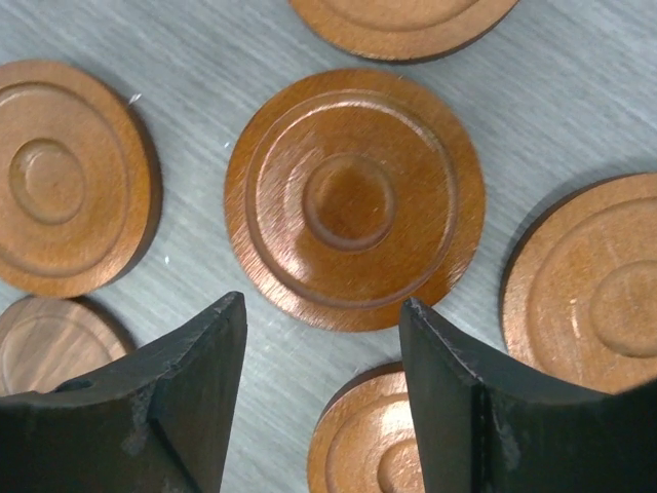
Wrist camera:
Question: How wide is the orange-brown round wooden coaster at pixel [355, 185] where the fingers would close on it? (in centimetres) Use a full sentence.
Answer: A grasp on the orange-brown round wooden coaster at pixel [355, 185] requires a jaw opening of about 10.8 centimetres.

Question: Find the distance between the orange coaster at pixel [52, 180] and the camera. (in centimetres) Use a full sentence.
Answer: The z-distance from the camera to the orange coaster at pixel [52, 180] is 21.1 centimetres.

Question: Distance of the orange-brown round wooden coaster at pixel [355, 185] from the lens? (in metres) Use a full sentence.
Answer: The orange-brown round wooden coaster at pixel [355, 185] lies at roughly 0.188 metres from the camera.

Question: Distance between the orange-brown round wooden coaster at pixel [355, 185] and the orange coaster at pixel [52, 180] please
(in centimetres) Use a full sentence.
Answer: As the crow flies, the orange-brown round wooden coaster at pixel [355, 185] to the orange coaster at pixel [52, 180] is 14.5 centimetres.

